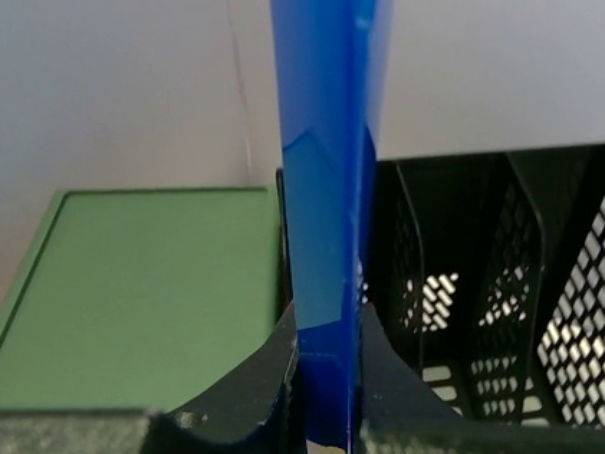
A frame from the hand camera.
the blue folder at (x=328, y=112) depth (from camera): 2.5 inches
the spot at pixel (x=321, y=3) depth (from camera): 2.2 inches
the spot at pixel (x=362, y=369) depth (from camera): 3.8 inches
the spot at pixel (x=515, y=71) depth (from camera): 18.5 inches
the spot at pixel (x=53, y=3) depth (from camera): 18.1 inches
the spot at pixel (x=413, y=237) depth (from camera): 15.0 inches
